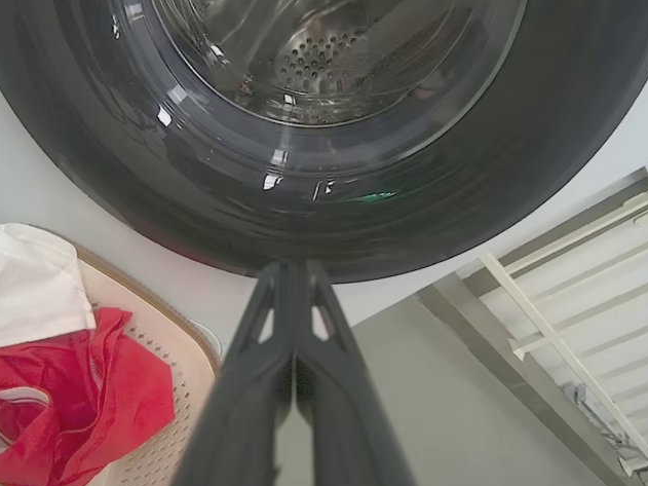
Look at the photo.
Query: Could you check which is nearer to the camera, the surface at (110, 201) or the surface at (560, 375)?
Result: The surface at (110, 201), by the look of it.
Query: What's the distance from my viewpoint to the surface at (624, 98)?
Result: Depth: 37 cm.
Query: Please tell me the depth of the surface at (448, 330) as seen from the camera.
Result: Roughly 181 cm.
Query: From the camera, how far is the surface at (48, 180)?
Result: Somewhere near 47 cm.
Query: does the camera sit more than 400 cm from the surface at (597, 312)
Result: no
Query: How long would a straight line from the surface at (624, 98) to the surface at (597, 312) be?
Result: 183 cm or so.
Query: How far off is the surface at (392, 358) from whoever took this picture?
Result: 133 cm or so.
Query: How far is the surface at (560, 375) located from the surface at (110, 201)?
Result: 227 cm
